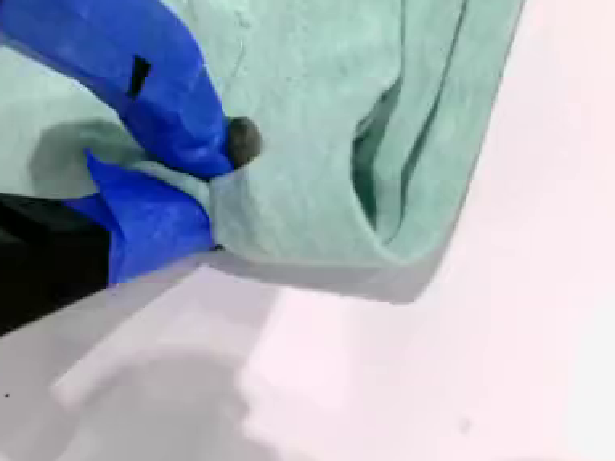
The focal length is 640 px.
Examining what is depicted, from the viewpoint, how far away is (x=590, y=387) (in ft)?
0.341

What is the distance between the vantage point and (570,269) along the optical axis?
109 millimetres

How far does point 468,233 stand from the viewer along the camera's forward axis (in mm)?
116

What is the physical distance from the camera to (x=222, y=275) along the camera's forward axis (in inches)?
5.02

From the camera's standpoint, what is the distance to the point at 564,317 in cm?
10.8

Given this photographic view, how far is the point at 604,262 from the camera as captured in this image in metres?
0.108
